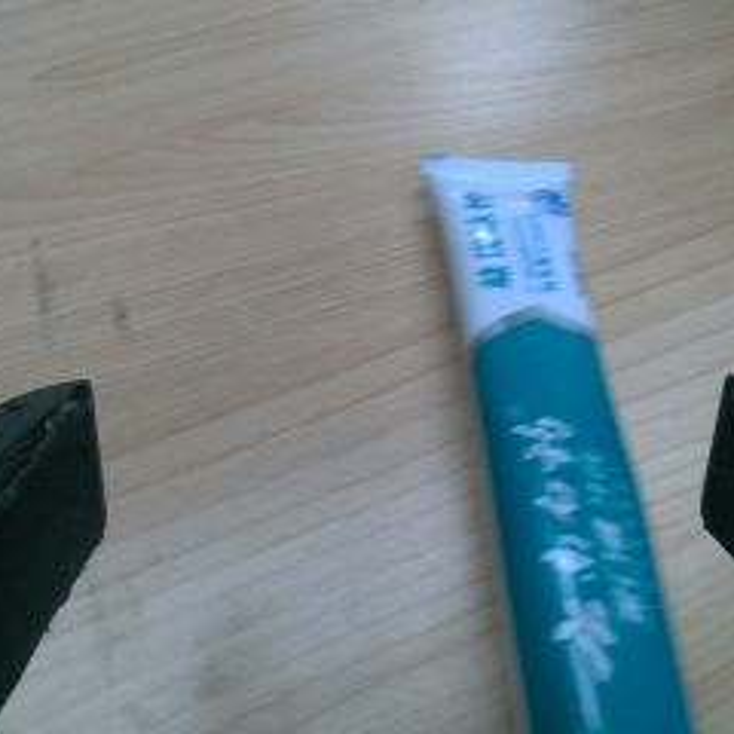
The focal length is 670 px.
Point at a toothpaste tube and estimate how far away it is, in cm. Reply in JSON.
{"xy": [582, 594], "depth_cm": 12.7}
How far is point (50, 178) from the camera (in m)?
0.218
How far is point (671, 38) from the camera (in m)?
0.250
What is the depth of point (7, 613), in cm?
6.8
